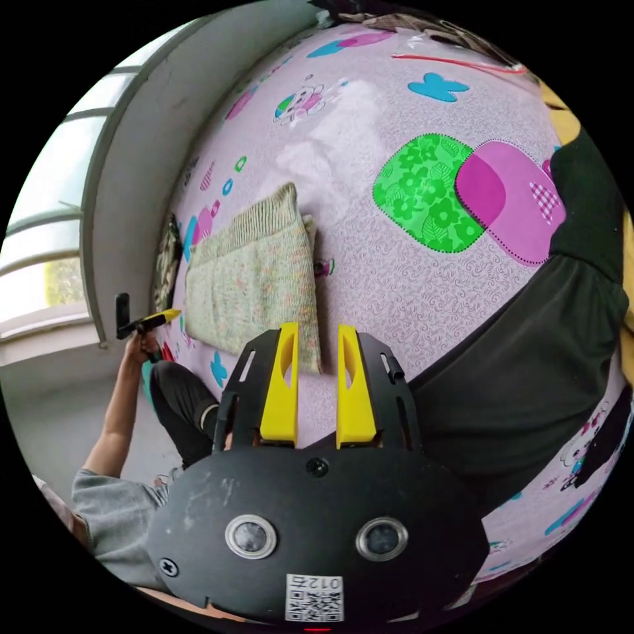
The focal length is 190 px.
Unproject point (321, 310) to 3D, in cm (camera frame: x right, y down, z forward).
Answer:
(0.4, -2.0, 28.3)

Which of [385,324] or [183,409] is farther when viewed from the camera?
[183,409]

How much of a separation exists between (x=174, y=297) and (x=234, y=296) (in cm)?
66.9

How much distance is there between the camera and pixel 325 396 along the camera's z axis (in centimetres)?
30.4

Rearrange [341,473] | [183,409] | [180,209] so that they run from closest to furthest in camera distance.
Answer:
1. [341,473]
2. [183,409]
3. [180,209]

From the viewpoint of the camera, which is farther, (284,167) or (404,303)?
(284,167)

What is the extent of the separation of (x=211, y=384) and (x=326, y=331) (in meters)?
0.558

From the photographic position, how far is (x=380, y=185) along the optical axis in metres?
0.207

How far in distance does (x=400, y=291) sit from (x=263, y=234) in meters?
0.238

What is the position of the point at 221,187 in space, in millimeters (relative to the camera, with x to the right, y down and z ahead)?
(-291, -402, 421)

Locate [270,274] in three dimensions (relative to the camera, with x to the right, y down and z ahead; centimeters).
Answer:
(-7.8, -7.7, 28.4)

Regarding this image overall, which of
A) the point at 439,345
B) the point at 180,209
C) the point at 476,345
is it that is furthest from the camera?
the point at 180,209

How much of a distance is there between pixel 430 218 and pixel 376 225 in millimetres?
72

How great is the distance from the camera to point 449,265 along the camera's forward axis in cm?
18.0

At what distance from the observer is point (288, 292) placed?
26.3 centimetres

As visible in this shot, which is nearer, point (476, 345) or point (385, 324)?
point (476, 345)

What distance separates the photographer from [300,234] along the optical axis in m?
0.243

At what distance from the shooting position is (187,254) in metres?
0.584

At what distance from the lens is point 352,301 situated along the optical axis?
0.254m

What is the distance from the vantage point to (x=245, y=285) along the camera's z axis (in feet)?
1.054

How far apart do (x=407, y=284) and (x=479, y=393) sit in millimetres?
146

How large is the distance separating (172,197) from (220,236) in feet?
2.898

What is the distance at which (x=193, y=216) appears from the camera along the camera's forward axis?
0.545 m
